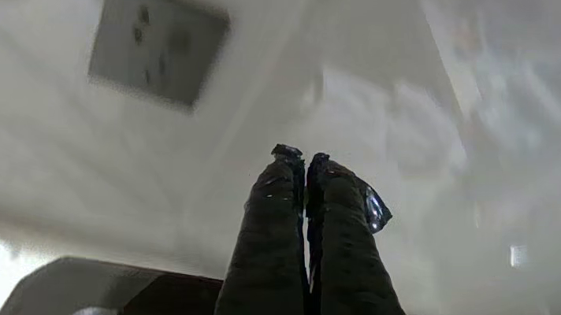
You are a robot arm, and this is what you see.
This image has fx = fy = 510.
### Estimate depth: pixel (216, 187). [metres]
0.495 metres.

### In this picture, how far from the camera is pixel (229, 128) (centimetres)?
44.6 centimetres.

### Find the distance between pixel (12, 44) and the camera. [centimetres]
37.1 centimetres.

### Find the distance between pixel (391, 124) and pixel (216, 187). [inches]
6.9 inches.

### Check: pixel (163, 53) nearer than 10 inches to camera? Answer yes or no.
No.

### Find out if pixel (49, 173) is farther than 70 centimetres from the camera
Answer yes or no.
No.

